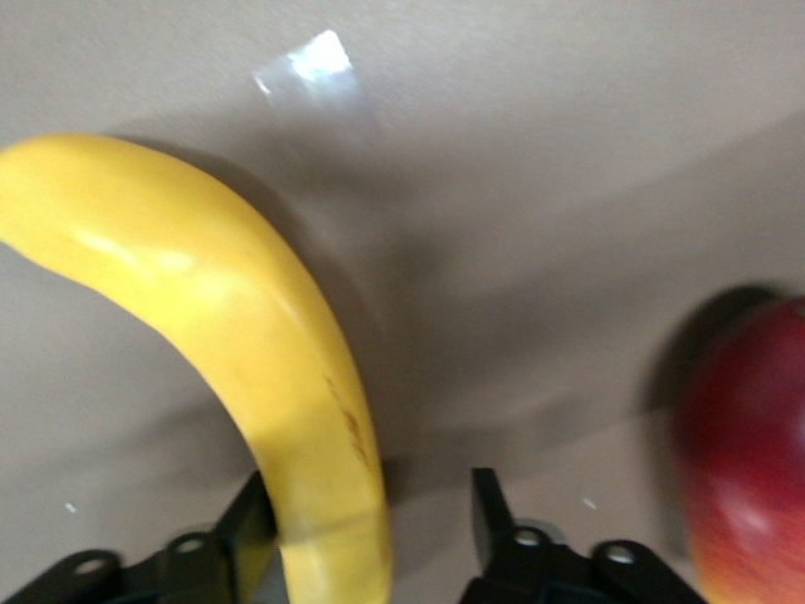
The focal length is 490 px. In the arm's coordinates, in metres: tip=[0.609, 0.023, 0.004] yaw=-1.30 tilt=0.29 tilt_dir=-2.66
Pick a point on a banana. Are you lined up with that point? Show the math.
Banana: at (238, 339)
Where the gripper would land: (375, 491)
Error right in the picture: about -0.031 m
Error up in the picture: about 0.068 m
Picture right, in the arm's axes = (cos(yaw), sin(yaw)) = (cos(-1.30), sin(-1.30)) = (0.267, -0.964)
Picture up, in the arm's axes = (-sin(yaw), cos(yaw)) = (0.964, 0.267)
Move = error right * picture right + error up * picture up = -0.031 * (0.267, -0.964) + 0.068 * (0.964, 0.267) = (0.057, 0.048) m
Target = tip + move = (0.609, 0.023) + (0.057, 0.048) = (0.666, 0.071) m
Distance to move = sqrt(0.057^2 + 0.048^2) = 0.075 m
Lined up (within 0.02 m)? 0.075 >= 0.02, so no
